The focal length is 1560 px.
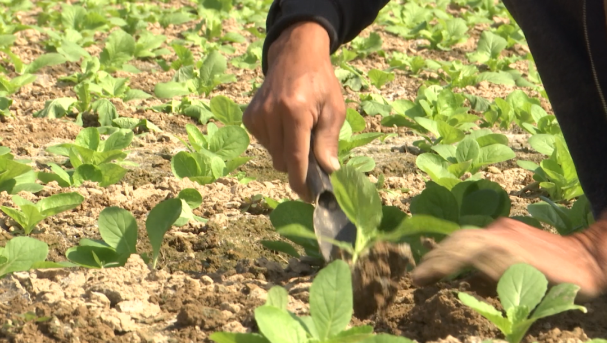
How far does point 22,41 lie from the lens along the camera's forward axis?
870 cm

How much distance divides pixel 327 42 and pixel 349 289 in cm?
124

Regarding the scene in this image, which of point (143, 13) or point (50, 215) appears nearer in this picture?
point (50, 215)

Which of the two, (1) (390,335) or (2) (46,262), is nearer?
(1) (390,335)

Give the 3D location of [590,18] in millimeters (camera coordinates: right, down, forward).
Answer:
(727, -388, 3949)

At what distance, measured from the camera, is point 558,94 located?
416cm

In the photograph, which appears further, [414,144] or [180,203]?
[414,144]

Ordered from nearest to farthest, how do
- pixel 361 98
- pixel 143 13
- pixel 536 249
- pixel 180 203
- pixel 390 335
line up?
pixel 390 335
pixel 536 249
pixel 180 203
pixel 361 98
pixel 143 13

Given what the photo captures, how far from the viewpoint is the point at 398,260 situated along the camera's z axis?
2988 millimetres

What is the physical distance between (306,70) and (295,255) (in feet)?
1.41

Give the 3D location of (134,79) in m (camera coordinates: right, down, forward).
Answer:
(-0.82, -0.45, 7.58)

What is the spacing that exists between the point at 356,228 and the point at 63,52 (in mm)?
4935

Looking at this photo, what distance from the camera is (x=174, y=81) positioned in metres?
7.02

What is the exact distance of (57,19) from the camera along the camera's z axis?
9742 mm

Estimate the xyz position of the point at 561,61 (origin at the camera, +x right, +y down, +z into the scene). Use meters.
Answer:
(0.68, -0.29, 4.12)

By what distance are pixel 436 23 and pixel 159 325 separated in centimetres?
830

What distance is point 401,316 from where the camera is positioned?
2951mm

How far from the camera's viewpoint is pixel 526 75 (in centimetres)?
816

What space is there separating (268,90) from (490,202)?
0.67 m

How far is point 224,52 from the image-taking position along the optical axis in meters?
8.73

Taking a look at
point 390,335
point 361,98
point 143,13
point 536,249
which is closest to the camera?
point 390,335

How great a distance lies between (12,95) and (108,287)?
3848 millimetres

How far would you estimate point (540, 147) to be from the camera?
4949mm
